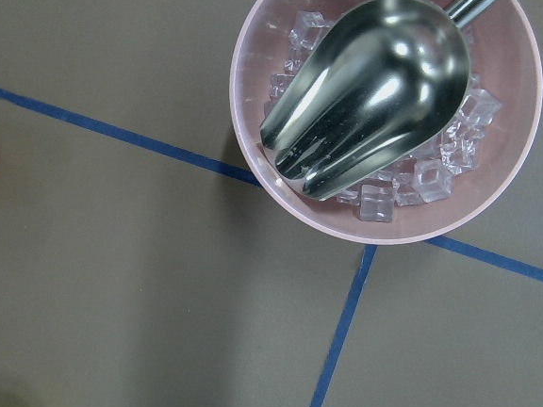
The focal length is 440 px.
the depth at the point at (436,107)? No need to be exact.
28 centimeters
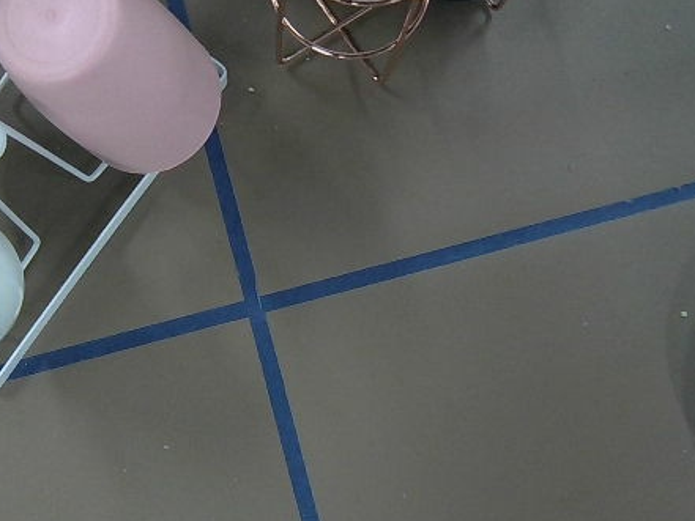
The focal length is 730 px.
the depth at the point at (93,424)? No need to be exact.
40 centimeters
